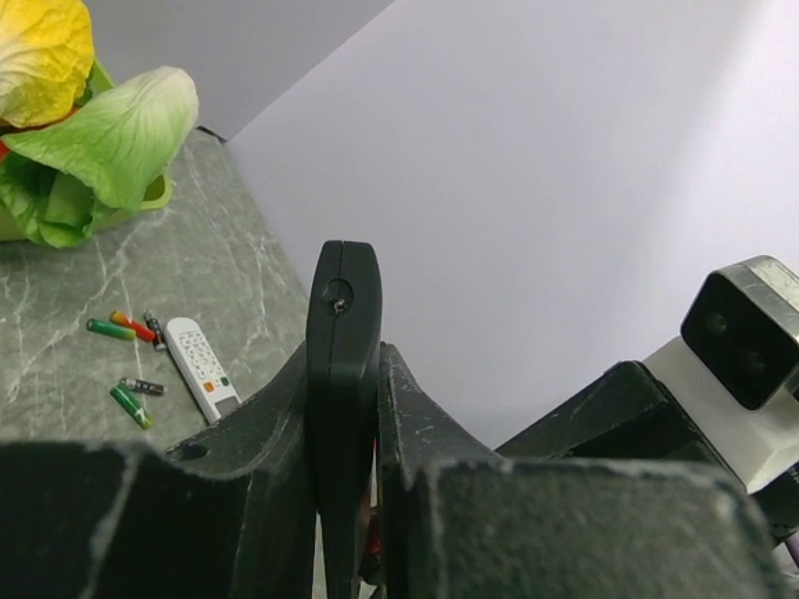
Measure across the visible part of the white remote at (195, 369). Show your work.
Real size ≈ 3.7 cm
Endpoints: (183, 376), (215, 358)
Apparent size = √((215 - 183)² + (376 - 358)²) = 37 px
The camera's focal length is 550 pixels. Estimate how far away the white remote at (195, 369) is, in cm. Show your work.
Distance = focal length × real size / apparent size = 550 × 3.7 / 37 = 55.0 cm
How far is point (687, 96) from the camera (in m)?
0.748
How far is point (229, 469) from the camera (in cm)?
6.8
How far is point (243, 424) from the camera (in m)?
0.089
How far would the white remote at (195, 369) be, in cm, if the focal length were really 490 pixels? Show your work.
Distance = focal length × real size / apparent size = 490 × 3.7 / 37 = 49.0 cm
